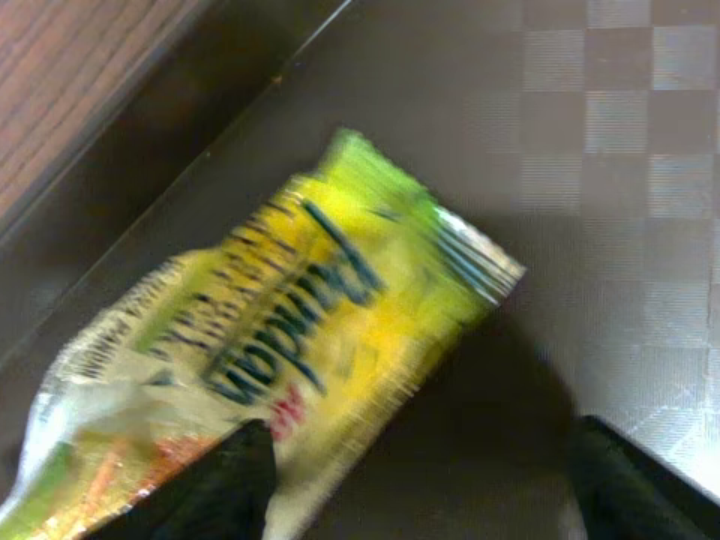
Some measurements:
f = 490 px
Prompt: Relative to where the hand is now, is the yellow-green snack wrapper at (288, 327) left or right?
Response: Hmm, left.

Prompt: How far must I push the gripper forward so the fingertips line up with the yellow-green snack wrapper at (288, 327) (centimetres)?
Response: Approximately 1 centimetre.

